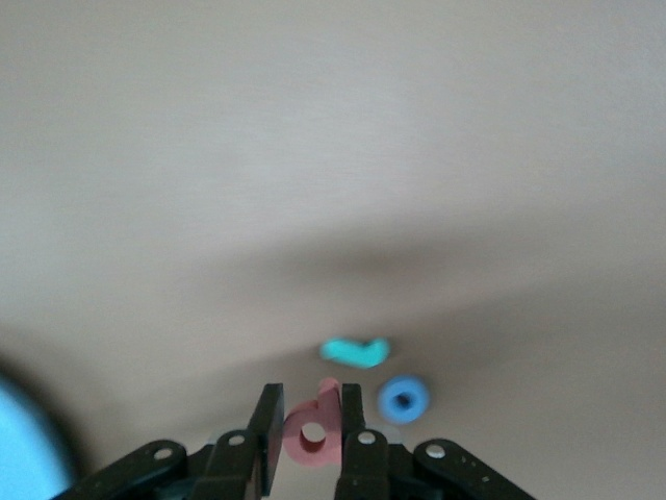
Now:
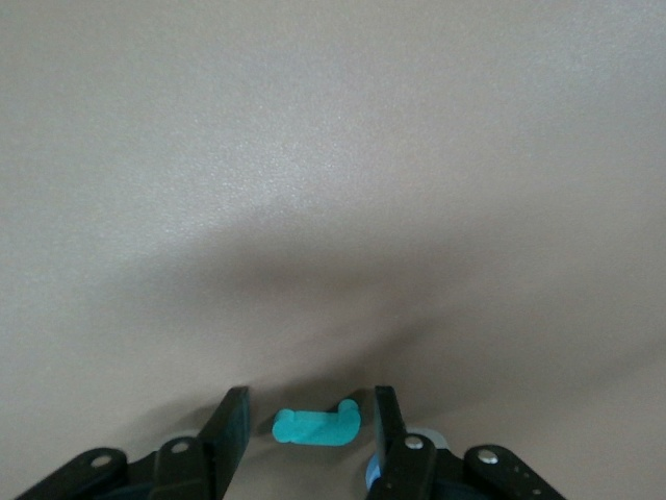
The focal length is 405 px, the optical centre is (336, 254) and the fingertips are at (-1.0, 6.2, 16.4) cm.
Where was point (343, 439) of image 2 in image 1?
[372, 363]
